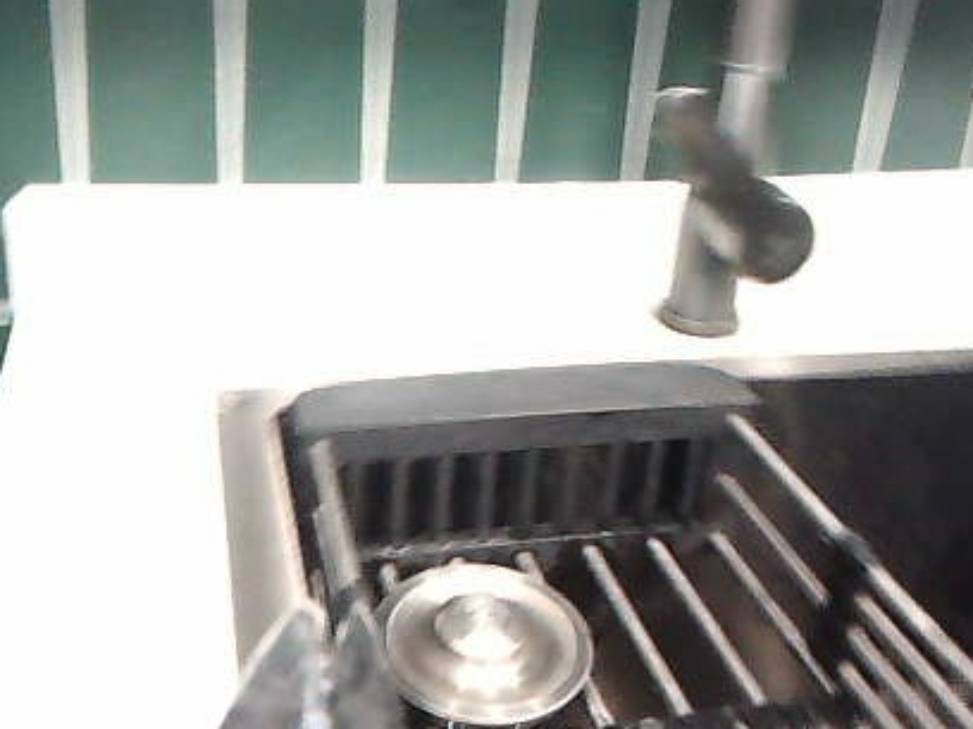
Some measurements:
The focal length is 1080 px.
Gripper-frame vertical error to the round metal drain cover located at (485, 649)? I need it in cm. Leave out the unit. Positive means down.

+26.2

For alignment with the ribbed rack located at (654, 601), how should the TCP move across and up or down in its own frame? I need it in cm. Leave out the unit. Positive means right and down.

(+10.4, +30.1)

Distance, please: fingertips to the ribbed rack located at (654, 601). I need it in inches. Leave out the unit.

16.6

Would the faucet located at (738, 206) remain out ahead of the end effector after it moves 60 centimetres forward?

No.

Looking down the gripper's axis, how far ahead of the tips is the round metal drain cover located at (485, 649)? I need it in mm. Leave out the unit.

216

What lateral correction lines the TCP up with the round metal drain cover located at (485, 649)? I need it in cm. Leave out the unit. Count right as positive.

+2.6

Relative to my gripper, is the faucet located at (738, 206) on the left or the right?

right

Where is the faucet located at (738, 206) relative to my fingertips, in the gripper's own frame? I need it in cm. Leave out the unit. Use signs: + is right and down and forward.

(+14.2, +15.2, +36.6)

